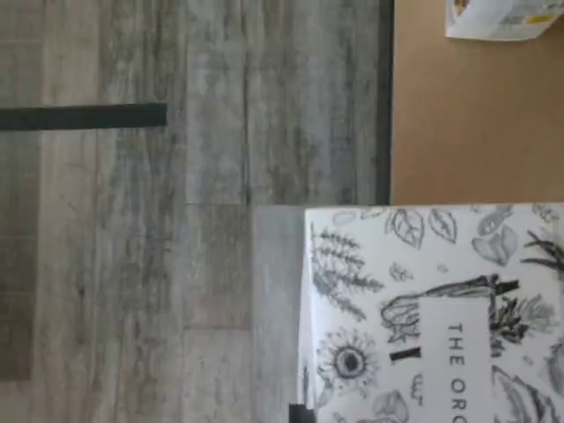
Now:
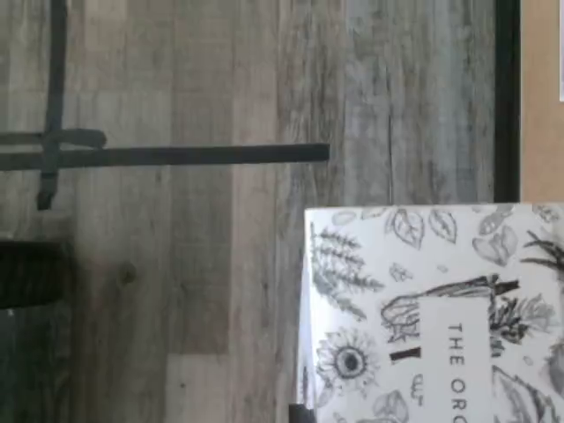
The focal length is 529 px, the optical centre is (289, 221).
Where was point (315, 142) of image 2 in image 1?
[149, 101]
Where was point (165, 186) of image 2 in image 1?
out of view
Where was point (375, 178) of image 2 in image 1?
[226, 149]
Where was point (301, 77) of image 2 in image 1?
[131, 16]
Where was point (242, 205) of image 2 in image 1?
[53, 185]
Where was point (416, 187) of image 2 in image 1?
[279, 161]
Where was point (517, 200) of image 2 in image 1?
[389, 177]
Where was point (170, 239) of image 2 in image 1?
out of view
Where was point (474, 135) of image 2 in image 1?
[354, 93]
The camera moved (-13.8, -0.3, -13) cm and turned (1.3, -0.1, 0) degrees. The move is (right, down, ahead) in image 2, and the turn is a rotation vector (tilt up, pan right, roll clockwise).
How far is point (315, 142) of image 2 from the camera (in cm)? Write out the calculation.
In image 1: (149, 101)
Lens distortion: small
Corrected for the turn = (149, 101) rotated by (-1.3, 0.1, 0) degrees = (151, 114)
Shift in x = 151 − 315 = -164 px
Pixels from centre = 151 − 289 = -138 px
Depth = (focal length × move right − pixels from centre × move ahead) / shift = (529 × (-13.8) − (-138) × (-13)) / (-164) = (-7300.2 − 1794) / (-164) = -9094.2 / (-164) = 55.5 cm
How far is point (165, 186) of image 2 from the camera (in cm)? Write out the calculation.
In image 1: out of view, so can't triangulate
Estimated depth ≈ 56.4 cm
